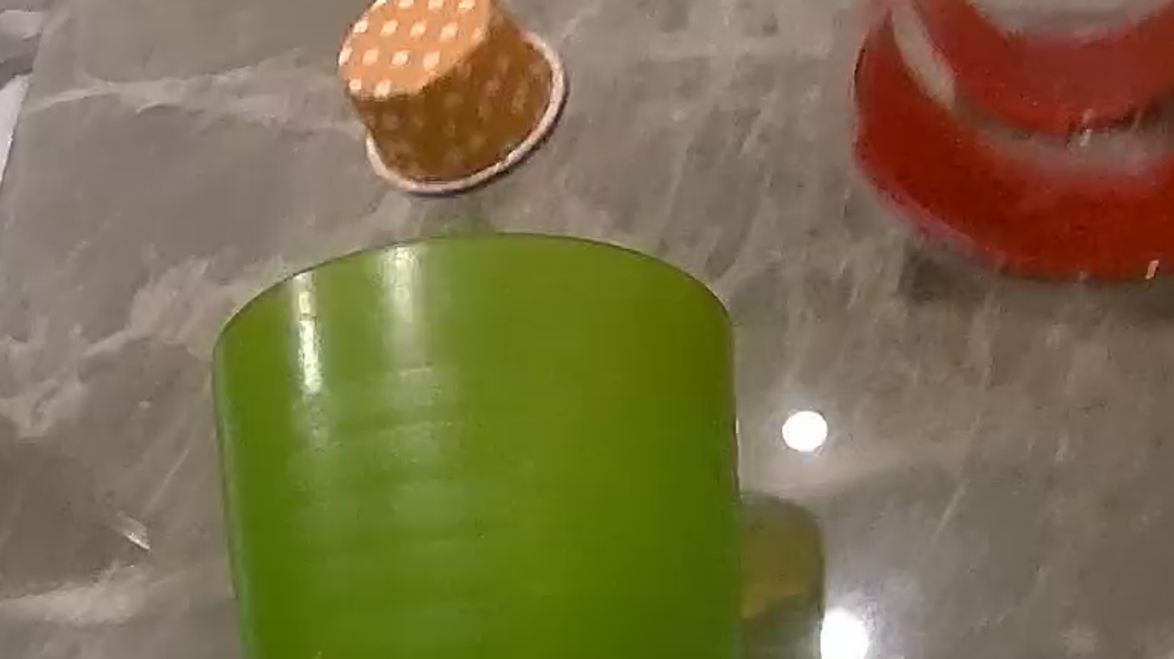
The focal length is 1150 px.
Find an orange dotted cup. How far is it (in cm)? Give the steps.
Position in the image: (452, 96)
Edges: (363, 124), (533, 38)
Apparent size = √((533 - 363)² + (124 - 38)²) = 191 px
Actual size ≈ 4.2 cm
Depth = focal length × actual size / apparent size = 1150 × 4.2 / 191 = 25.3 cm
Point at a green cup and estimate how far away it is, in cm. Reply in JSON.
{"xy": [478, 463], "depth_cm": 11.4}
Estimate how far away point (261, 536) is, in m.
0.123
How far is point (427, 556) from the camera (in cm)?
11.3
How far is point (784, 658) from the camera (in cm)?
18.0
